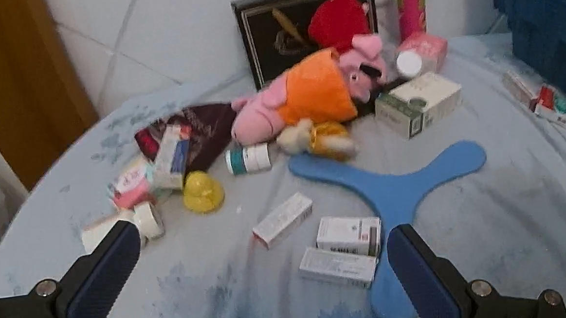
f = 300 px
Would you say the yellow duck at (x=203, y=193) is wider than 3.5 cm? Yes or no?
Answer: Yes.
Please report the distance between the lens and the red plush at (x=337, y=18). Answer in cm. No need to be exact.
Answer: About 47 cm.
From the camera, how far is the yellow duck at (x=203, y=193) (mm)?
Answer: Roughly 354 mm from the viewpoint.
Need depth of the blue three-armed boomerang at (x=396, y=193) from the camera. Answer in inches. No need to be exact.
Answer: I'd estimate 12 in.
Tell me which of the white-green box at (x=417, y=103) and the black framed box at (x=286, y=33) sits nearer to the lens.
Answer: The white-green box sits closer.
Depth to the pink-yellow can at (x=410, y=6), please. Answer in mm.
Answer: Depth: 530 mm.
